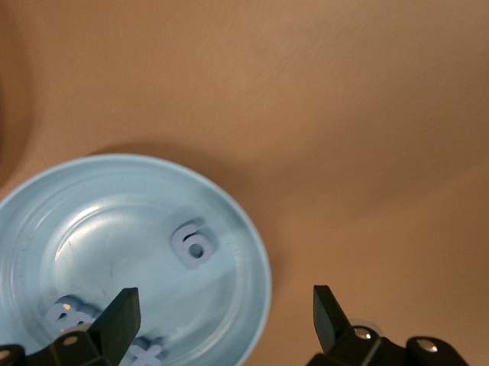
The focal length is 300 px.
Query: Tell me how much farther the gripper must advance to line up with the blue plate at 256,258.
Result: 5 cm
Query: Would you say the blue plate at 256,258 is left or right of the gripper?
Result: Right
